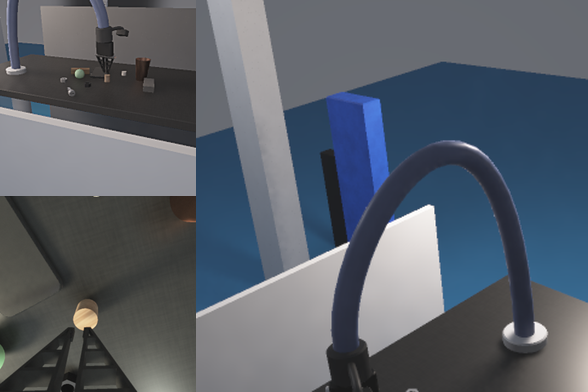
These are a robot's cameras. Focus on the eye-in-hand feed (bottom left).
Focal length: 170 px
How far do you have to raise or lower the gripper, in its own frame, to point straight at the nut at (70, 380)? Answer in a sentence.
The up/down offset of the nut at (70, 380) from the tool axis, in the gripper's frame, is 9 cm down.

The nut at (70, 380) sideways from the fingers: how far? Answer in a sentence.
The lateral shift required before the jaws line up with the nut at (70, 380) is 2 cm left.

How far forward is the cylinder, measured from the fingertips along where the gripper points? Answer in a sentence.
The gripper's remaining advance to be level with the cylinder is 1 cm.

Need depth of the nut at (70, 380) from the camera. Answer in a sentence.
In this image, the depth of the nut at (70, 380) is roughly 21 cm.

